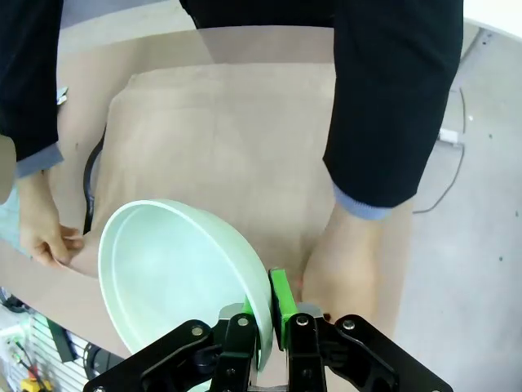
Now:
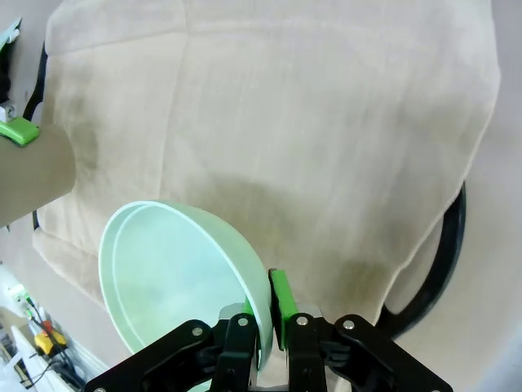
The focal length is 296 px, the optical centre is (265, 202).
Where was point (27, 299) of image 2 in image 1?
[16, 343]
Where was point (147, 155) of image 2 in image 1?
[192, 179]
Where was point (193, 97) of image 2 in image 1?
[221, 149]
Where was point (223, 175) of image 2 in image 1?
[239, 184]
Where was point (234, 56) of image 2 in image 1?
[243, 130]
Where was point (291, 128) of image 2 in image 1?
[271, 160]
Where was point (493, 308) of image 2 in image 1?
[387, 233]
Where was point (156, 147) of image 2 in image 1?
[198, 174]
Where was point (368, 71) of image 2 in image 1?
[303, 133]
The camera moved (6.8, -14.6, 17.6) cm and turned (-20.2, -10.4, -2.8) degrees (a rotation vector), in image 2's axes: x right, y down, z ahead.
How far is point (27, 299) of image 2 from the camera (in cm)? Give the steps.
Match in image 1: (16, 343)
Lens distortion: too large to triangulate
Depth by eye ≈ 63.9 cm
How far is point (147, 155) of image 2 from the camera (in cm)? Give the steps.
Match in image 1: (192, 179)
Lens distortion: too large to triangulate
Depth by eye ≈ 22.2 cm
